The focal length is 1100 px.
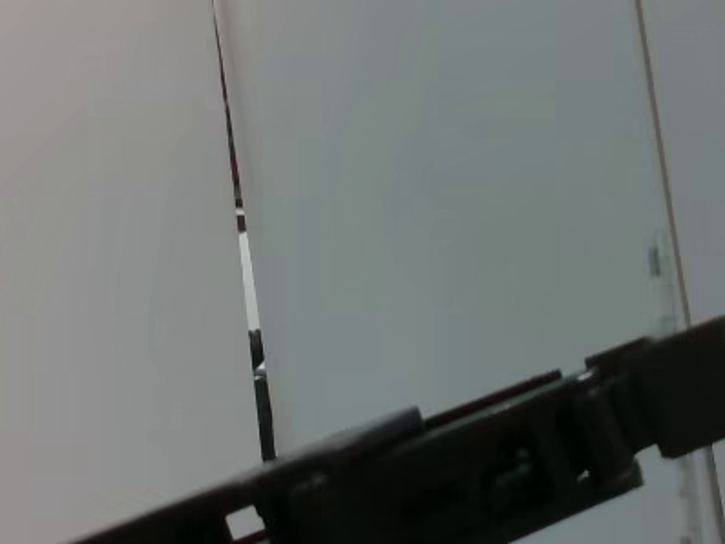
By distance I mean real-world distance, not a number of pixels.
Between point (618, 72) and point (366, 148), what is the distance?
0.21m

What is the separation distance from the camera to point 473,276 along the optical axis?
2.065ft

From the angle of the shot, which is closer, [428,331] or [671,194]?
[671,194]

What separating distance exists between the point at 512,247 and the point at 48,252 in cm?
32.6

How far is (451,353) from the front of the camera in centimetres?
65.2

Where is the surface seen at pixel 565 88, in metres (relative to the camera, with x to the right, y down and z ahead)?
(0.104, -0.094, 0.561)

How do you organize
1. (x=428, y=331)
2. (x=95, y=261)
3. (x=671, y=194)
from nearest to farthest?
(x=671, y=194) → (x=428, y=331) → (x=95, y=261)

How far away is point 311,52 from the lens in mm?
746

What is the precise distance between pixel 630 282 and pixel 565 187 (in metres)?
0.06

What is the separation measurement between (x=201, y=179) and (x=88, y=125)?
8.7 centimetres

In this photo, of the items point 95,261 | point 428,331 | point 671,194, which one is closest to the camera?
point 671,194

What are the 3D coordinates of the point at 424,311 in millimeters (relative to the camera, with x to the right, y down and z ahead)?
(38, 24, 670)

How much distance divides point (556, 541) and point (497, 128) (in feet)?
0.74

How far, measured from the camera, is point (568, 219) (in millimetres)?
565

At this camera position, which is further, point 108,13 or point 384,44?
point 108,13

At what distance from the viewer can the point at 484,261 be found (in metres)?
0.62

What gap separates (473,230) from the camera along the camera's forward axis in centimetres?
62.6

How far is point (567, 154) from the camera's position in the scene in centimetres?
56.3

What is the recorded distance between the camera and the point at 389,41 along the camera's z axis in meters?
0.68

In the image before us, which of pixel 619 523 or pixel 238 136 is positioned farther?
pixel 238 136

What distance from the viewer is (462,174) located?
2.068ft

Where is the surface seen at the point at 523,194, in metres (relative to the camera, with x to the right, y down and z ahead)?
(0.087, -0.042, 0.592)
